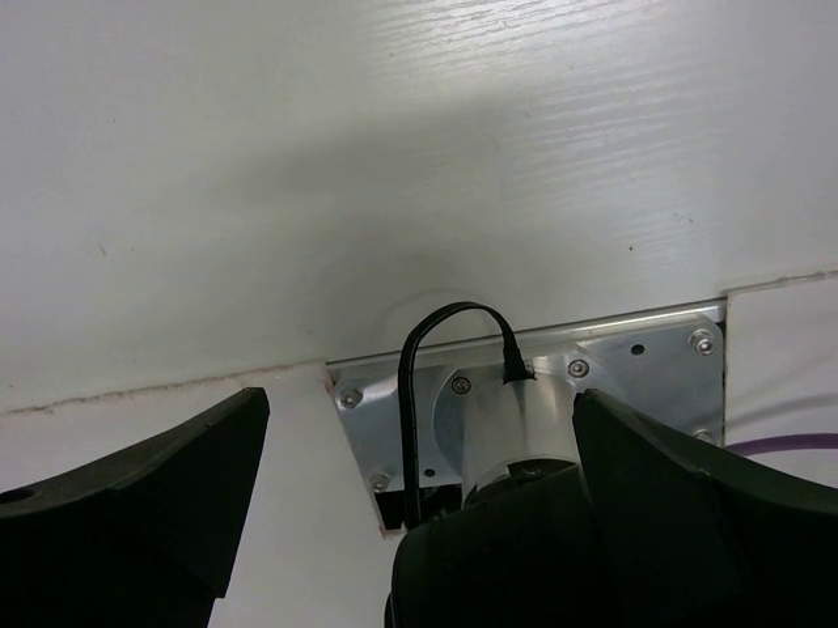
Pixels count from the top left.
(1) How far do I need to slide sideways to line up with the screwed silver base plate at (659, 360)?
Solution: right: 10.9 centimetres
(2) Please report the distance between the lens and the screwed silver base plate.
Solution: 23.6 centimetres
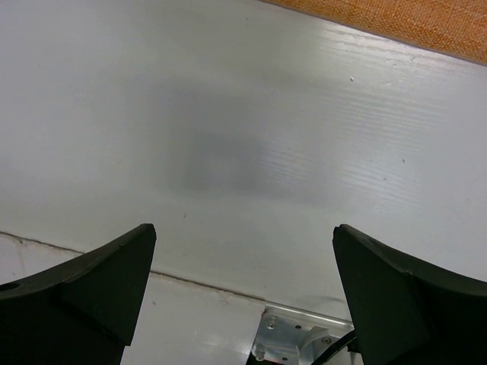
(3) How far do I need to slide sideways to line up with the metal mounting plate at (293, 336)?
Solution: right: 4.9 centimetres
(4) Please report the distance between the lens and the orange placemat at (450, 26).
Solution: 18.0 centimetres
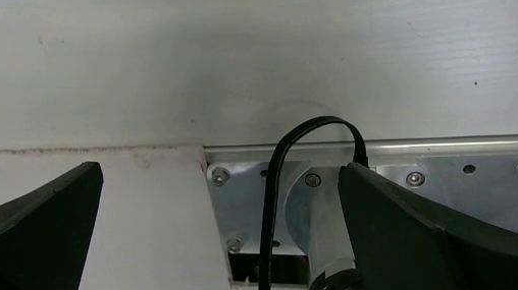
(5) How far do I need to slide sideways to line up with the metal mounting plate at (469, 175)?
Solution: right: 13.5 centimetres
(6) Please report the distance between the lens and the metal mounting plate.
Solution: 21.6 centimetres
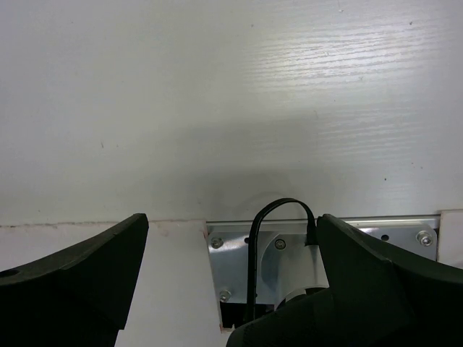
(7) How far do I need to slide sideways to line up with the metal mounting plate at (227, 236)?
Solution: left: 0.5 centimetres
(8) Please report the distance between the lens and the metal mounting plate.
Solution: 26.9 centimetres
